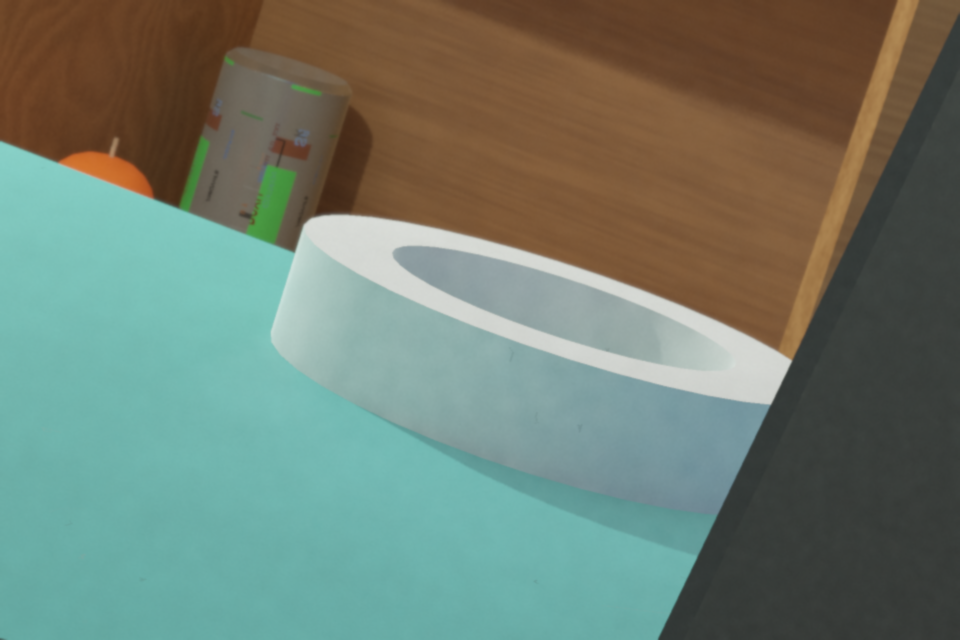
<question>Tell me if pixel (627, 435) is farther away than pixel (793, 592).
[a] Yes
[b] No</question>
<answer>[a] Yes</answer>
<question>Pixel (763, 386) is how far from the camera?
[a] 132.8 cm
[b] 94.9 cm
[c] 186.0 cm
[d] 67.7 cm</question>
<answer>[d] 67.7 cm</answer>
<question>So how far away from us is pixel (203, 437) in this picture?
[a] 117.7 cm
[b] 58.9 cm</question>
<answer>[b] 58.9 cm</answer>
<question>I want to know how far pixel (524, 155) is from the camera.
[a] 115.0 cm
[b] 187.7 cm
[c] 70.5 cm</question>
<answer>[b] 187.7 cm</answer>
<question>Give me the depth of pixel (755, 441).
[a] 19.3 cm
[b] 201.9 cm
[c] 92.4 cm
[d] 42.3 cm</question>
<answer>[d] 42.3 cm</answer>
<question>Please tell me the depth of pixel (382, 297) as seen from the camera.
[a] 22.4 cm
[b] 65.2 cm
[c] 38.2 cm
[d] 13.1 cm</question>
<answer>[b] 65.2 cm</answer>
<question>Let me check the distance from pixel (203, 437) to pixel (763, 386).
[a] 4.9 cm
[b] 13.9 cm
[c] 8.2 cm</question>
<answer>[b] 13.9 cm</answer>
